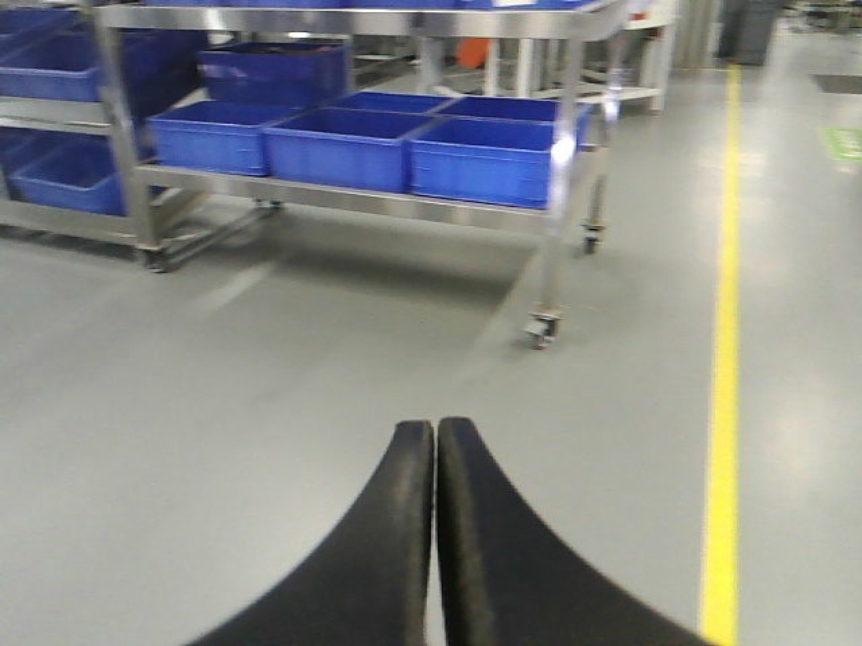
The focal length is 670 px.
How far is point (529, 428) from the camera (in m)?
1.600
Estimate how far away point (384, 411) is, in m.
1.678
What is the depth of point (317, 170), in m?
2.078
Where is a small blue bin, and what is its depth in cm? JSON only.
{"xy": [480, 160], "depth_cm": 186.4}
